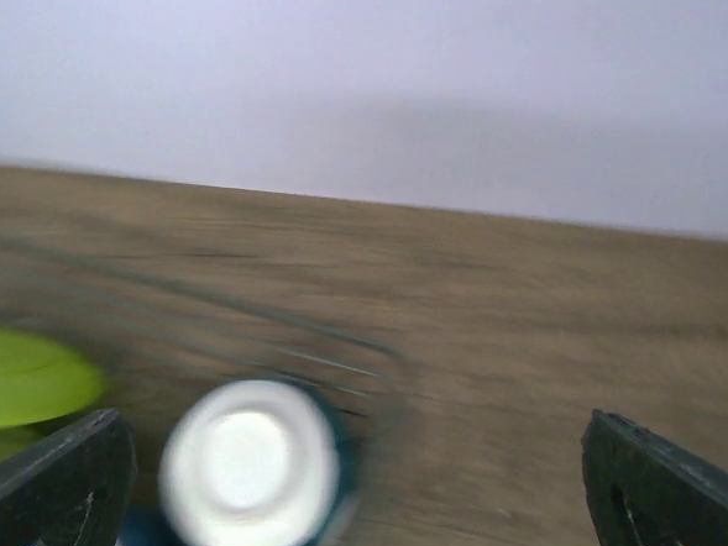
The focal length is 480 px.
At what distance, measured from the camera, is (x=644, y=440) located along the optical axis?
80 mm

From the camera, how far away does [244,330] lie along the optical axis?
0.38 meters

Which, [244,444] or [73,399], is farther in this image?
[73,399]

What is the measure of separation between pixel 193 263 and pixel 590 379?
32.7cm

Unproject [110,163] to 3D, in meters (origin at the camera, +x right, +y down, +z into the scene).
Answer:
(-0.234, -0.101, 0.434)

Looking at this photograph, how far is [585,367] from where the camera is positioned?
364mm

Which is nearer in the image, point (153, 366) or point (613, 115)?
point (613, 115)

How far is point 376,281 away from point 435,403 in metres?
0.11

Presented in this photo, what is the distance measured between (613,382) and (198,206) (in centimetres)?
36.9

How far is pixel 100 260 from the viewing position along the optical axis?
40.5cm

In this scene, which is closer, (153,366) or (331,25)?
(331,25)

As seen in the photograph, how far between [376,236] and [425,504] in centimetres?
21.1

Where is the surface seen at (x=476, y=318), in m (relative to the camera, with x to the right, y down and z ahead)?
(0.088, 0.035, 0.383)

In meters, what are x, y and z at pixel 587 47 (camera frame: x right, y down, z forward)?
(0.124, -0.125, 0.266)

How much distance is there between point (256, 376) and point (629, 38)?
1.045ft

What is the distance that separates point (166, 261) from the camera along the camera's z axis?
1.328 ft

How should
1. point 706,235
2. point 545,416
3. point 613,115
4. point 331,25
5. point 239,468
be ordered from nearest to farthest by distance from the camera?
point 239,468 < point 331,25 < point 613,115 < point 545,416 < point 706,235

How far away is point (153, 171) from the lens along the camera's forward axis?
435mm

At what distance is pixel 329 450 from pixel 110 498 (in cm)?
18.6

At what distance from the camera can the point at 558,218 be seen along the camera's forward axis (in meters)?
0.42

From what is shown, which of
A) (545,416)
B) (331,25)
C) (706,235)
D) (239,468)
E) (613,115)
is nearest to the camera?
(239,468)

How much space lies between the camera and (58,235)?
0.42 meters

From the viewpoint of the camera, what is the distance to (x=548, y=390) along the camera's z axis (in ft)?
1.17
